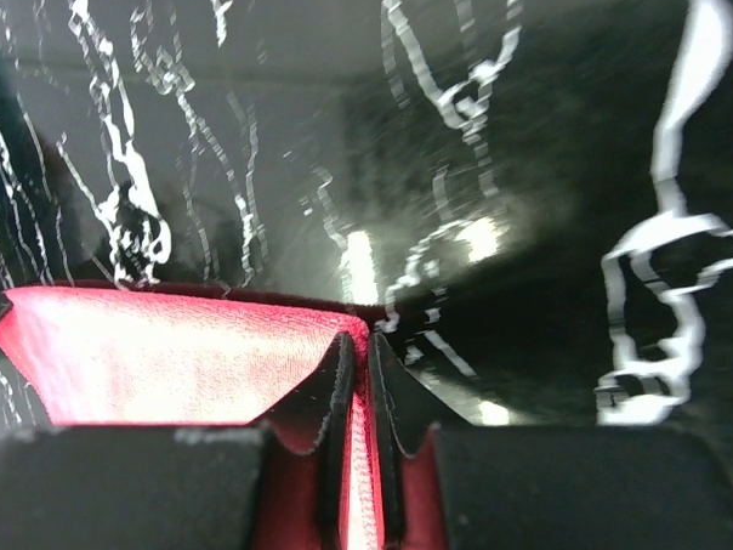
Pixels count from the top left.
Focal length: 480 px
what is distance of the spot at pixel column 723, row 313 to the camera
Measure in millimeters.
I'd estimate 97 mm.
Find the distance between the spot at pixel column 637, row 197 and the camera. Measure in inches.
Estimated at 4.0 in.
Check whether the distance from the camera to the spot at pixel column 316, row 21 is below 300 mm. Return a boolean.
True
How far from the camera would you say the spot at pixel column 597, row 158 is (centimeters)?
10.3 cm.
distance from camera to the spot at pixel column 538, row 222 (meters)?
The depth is 0.114 m.
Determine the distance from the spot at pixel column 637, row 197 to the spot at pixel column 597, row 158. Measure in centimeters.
Around 1.2 cm, point to point.
